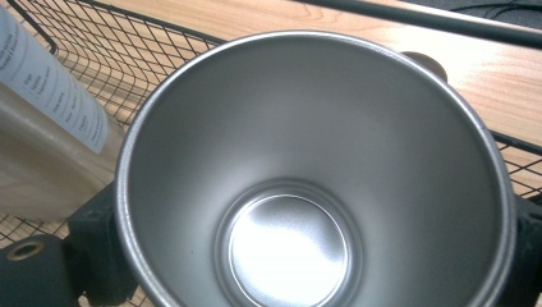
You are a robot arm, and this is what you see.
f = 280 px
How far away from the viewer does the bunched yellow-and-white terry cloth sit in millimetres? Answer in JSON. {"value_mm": null}
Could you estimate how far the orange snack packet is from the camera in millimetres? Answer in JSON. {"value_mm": null}
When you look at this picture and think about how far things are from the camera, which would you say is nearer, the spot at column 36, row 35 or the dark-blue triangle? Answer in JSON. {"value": null}
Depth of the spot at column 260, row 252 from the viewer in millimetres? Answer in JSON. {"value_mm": 117}
